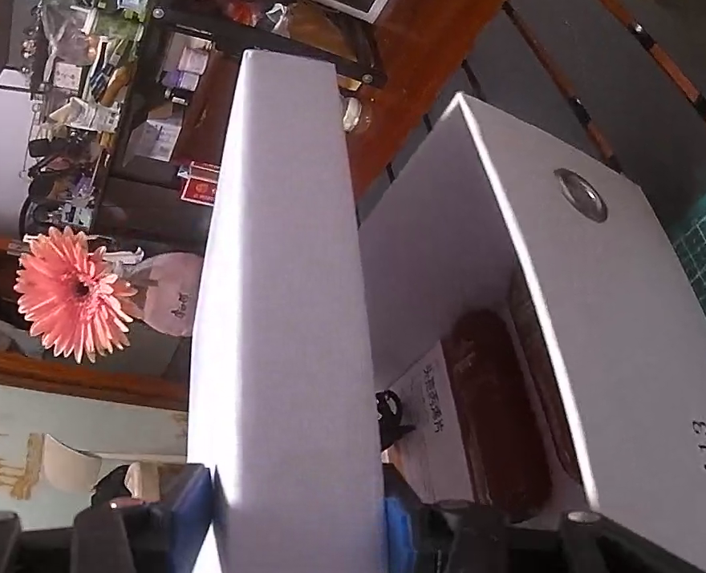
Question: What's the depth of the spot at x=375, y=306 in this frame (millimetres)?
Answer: Estimated at 317 mm.

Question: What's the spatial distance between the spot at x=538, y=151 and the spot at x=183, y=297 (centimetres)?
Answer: Roughly 28.6 cm in a straight line.

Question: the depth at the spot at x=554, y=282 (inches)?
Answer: I'd estimate 6.6 in.

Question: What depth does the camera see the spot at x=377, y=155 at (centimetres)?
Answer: I'd say 170.3 cm.

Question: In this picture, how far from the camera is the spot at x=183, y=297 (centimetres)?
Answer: Looks like 42.1 cm.

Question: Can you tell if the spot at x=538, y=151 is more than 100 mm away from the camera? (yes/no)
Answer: yes

